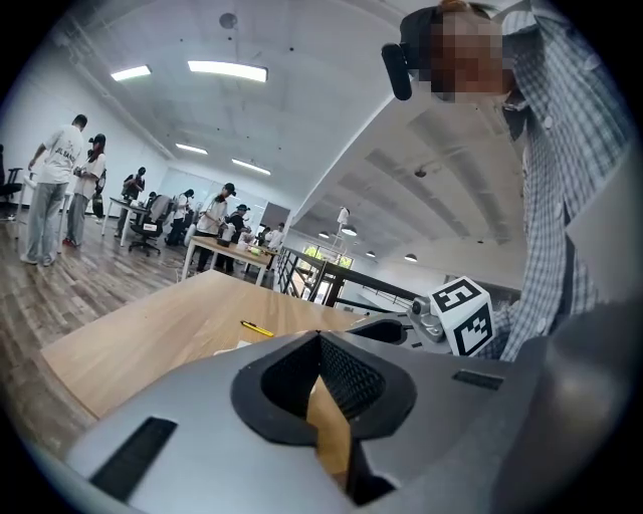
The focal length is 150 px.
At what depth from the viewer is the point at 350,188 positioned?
4.359 m

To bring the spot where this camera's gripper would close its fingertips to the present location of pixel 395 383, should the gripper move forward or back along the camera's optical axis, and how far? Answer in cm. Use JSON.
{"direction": "back", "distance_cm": 6.9}

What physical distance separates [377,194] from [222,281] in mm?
4541

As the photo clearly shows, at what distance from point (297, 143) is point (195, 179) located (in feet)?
12.933

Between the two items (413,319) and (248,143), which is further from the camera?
(248,143)

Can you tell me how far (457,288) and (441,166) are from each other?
3.589m

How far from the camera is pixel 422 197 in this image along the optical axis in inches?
134.12

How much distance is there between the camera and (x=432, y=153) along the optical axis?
2120mm

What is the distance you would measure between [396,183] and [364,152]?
8.953 feet

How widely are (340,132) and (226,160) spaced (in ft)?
13.812

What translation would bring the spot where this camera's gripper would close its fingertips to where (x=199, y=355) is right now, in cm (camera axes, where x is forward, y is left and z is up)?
(12.3, 26.0, -15.1)

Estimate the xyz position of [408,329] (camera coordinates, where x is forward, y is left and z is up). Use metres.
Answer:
(0.184, -0.122, -0.101)

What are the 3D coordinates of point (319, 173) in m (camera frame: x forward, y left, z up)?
(4.425, 0.032, 2.682)

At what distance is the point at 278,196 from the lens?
16.785ft

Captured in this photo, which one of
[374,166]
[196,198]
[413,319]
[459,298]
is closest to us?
[459,298]

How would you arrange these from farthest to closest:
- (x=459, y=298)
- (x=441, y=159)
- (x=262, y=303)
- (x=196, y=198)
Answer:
(x=196, y=198) > (x=441, y=159) > (x=262, y=303) > (x=459, y=298)

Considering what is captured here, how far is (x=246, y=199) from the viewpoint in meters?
4.768

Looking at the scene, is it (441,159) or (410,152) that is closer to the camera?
(441,159)

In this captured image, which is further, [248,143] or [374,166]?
[248,143]

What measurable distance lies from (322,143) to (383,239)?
14.978 feet

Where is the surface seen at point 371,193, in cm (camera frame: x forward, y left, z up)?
(421.4, -149.8, 193.9)

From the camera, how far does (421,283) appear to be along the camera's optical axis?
476.1cm

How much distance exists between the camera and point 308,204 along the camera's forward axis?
3458mm

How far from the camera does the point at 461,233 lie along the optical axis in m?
4.008

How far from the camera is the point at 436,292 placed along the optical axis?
18.2 centimetres

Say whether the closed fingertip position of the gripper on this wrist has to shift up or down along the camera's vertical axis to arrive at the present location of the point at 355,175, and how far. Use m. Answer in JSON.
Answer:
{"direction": "up", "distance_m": 2.261}

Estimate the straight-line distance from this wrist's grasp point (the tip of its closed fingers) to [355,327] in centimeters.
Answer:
12.8
